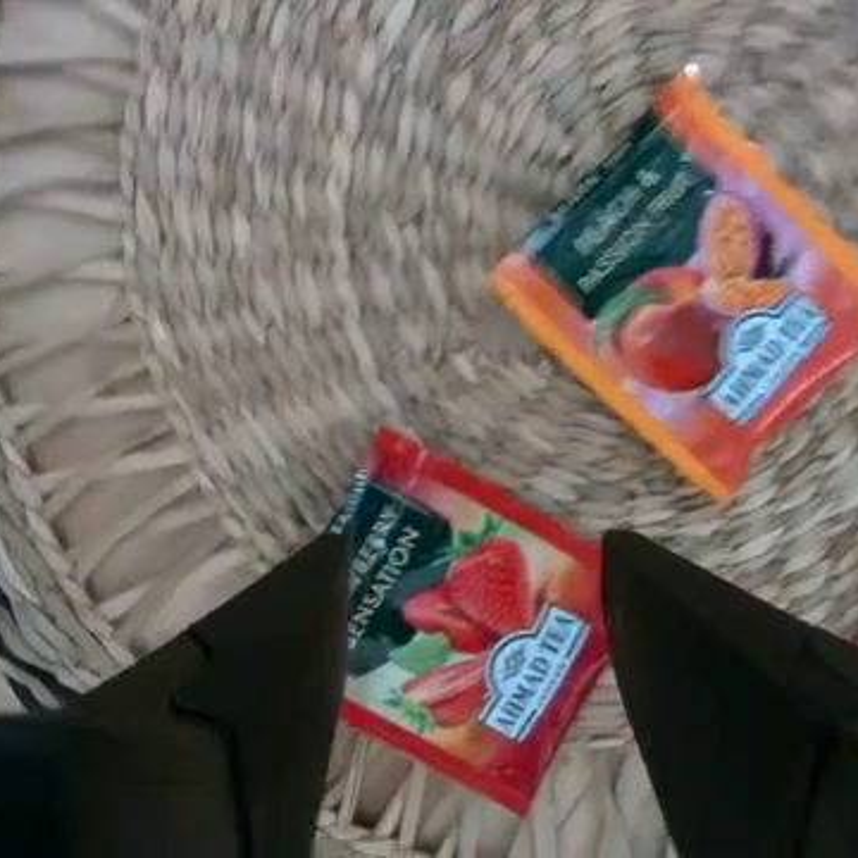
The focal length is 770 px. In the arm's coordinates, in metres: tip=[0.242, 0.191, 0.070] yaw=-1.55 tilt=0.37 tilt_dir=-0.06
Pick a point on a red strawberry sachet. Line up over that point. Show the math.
Red strawberry sachet: pixel (477, 635)
Spot straight below the gripper: (447, 526)
Error right in the image: about 0.006 m
Error up in the image: about -0.025 m
Image right, in the arm's axes = (cos(yaw), sin(yaw)) = (cos(-1.55), sin(-1.55)) = (0.021, -1.000)
Image up, in the arm's axes = (-sin(yaw), cos(yaw)) = (1.000, 0.021)
Move = error right * image right + error up * image up = 0.006 * (0.021, -1.000) + (-0.025) * (1.000, 0.021) = (-0.025, -0.007) m
Goal = tip + move = (0.242, 0.191) + (-0.025, -0.007) = (0.217, 0.184) m
Distance to move = sqrt((-0.025)^2 + (-0.007)^2) = 0.026 m
Lined up before the move (within 0.02 m)? 0.026 >= 0.02, so no
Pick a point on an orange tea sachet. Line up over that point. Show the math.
Orange tea sachet: pixel (682, 282)
Spot straight below the gripper: (447, 526)
Error right in the image: about 0.051 m
Error up in the image: about 0.053 m
Image right, in the arm's axes = (cos(yaw), sin(yaw)) = (cos(-1.55), sin(-1.55)) = (0.021, -1.000)
Image up, in the arm's axes = (-sin(yaw), cos(yaw)) = (1.000, 0.021)
Move = error right * image right + error up * image up = 0.051 * (0.021, -1.000) + 0.053 * (1.000, 0.021) = (0.054, -0.050) m
Goal = tip + move = (0.242, 0.191) + (0.054, -0.050) = (0.296, 0.141) m
Distance to move = sqrt(0.054^2 + (-0.050)^2) = 0.074 m
Lined up before the move (within 0.02 m)? 0.074 >= 0.02, so no
